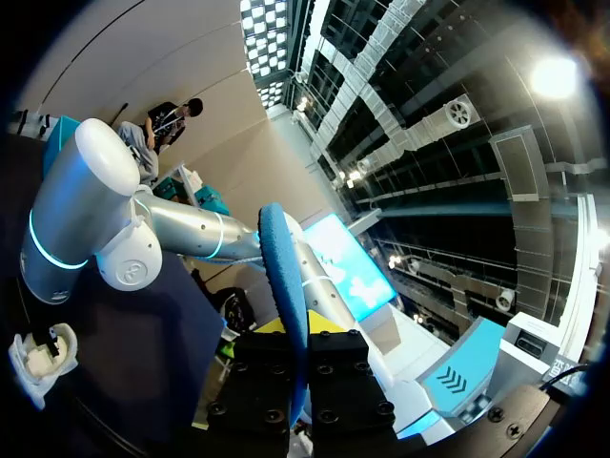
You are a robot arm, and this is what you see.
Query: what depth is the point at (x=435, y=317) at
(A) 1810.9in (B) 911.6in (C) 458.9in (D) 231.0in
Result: (D)
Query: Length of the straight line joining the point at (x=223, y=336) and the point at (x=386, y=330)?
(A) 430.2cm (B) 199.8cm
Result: (B)
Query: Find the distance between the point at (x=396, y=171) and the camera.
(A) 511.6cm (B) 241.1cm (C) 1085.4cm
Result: (A)
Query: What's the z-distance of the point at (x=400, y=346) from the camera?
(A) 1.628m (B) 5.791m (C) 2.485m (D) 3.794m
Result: (C)
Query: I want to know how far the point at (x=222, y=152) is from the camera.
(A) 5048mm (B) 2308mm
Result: (B)
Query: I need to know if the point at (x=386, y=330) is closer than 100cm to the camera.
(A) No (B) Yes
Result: (A)
